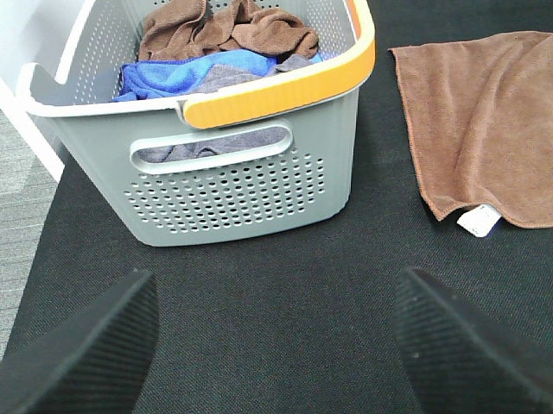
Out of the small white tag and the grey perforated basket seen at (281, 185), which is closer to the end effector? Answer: The nearer one: the grey perforated basket.
